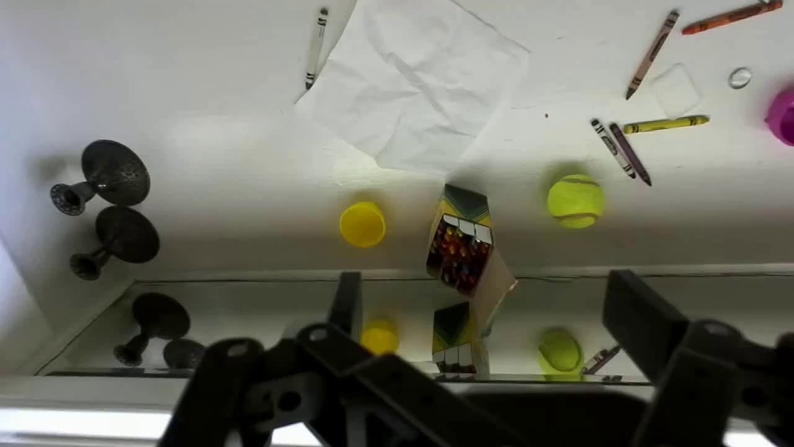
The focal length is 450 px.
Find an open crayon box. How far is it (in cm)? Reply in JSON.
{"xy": [462, 245], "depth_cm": 49.7}
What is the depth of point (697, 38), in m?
0.475
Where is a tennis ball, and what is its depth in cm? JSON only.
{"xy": [575, 201], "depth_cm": 51.0}
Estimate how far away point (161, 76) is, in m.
0.556
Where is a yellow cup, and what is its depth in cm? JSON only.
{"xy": [362, 225], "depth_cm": 59.4}
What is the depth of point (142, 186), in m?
0.634
